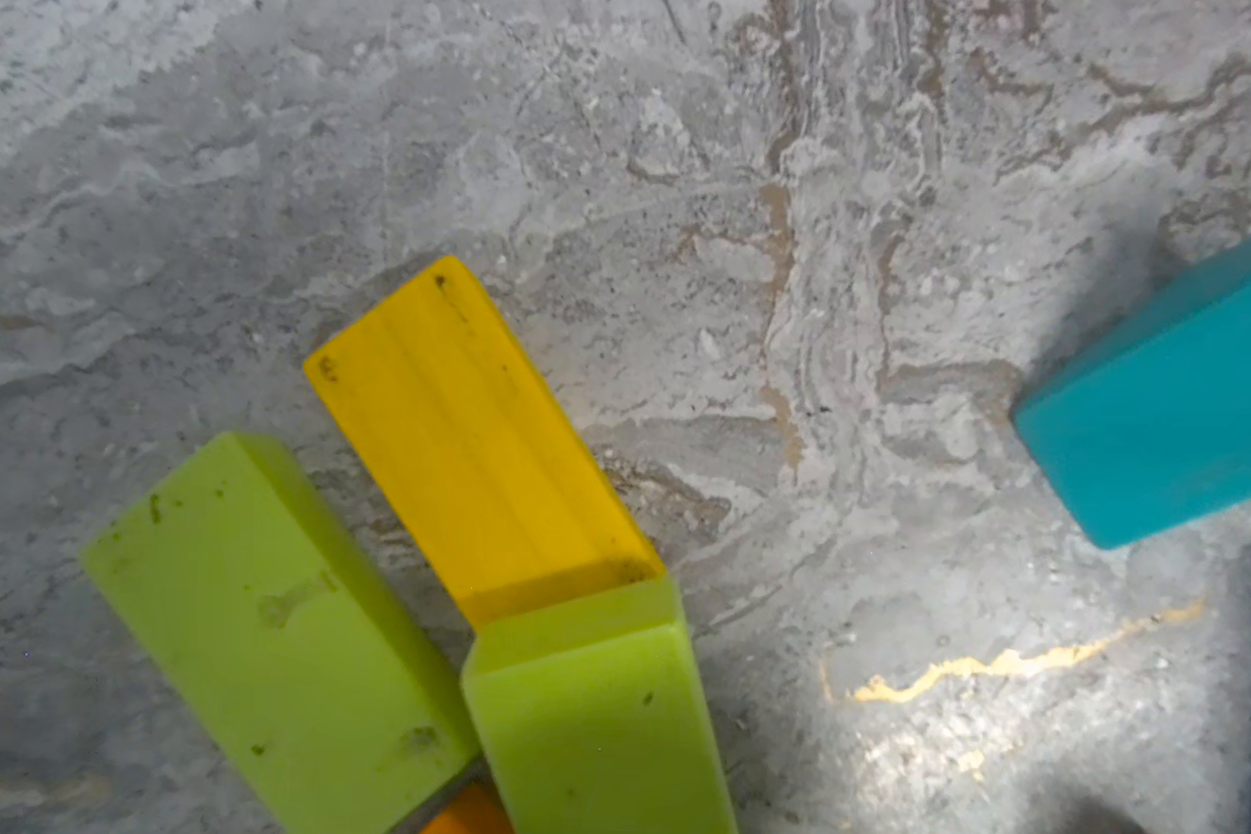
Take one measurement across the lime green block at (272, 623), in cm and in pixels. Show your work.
True span ≈ 6.1 cm
Edge pixels: (163, 480), (413, 809)
Apparent span = √((413 − 163)² + (809 − 480)²) = 413 px
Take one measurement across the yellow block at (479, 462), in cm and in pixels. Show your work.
True span ≈ 3.0 cm
Edge pixels: (398, 516), (560, 410)
Apparent span = √((560 − 398)² + (516 − 410)²) = 194 px
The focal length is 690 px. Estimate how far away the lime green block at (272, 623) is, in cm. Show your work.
Distance from the camera = focal length × true span ÷ apparent span = 690 × 6.1 ÷ 413 = 10.2 cm
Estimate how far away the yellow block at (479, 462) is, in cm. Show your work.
Distance from the camera = focal length × true span ÷ apparent span = 690 × 3.0 ÷ 194 = 10.7 cm
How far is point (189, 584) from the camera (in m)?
0.107
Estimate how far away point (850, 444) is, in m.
0.120
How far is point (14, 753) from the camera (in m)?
0.121
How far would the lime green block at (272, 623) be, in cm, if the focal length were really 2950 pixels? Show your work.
Distance from the camera = focal length × true span ÷ apparent span = 2950 × 6.1 ÷ 413 = 43.6 cm
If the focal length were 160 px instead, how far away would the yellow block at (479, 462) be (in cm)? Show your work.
Distance from the camera = focal length × true span ÷ apparent span = 160 × 3.0 ÷ 194 = 2.5 cm
